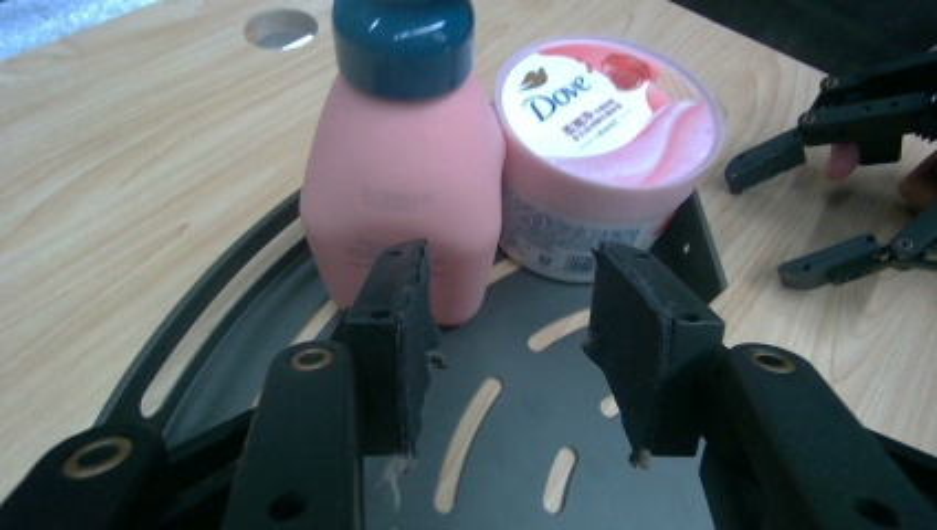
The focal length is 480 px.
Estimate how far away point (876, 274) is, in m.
0.252
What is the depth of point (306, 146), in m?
0.272
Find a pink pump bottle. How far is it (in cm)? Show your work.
Pixel: (401, 182)
Edges: (310, 154), (502, 165)
Apparent size = sqrt((502 - 310)**2 + (165 - 154)**2) = 192 px
True size ~ 6.2 cm
Depth = focal length * true size / apparent size = 480 * 6.2 / 192 = 15.5 cm
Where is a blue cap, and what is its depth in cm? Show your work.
Pixel: (401, 38)
Edges: (337, 49), (471, 49)
Apparent size = 471 - 337 = 134 px
True size ~ 3.6 cm
Depth = focal length * true size / apparent size = 480 * 3.6 / 134 = 12.9 cm
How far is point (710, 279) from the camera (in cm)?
20.3
